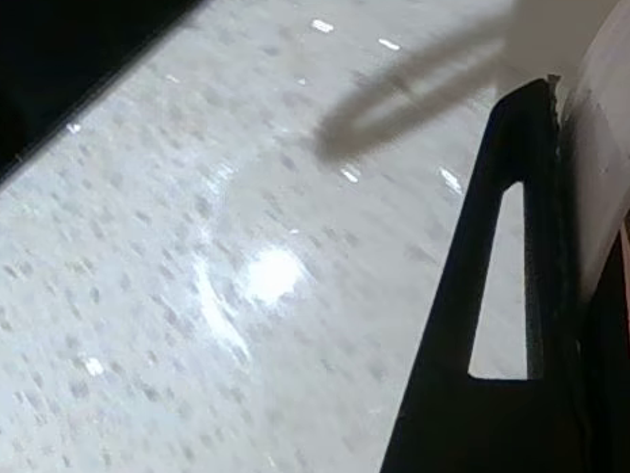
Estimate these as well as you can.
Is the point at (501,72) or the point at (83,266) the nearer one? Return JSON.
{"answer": "point at (501,72)"}

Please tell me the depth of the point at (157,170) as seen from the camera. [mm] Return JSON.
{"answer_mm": 235}

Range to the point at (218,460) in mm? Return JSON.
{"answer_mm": 251}

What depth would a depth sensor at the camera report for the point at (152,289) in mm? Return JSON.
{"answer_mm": 243}

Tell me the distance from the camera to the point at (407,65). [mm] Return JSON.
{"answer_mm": 215}

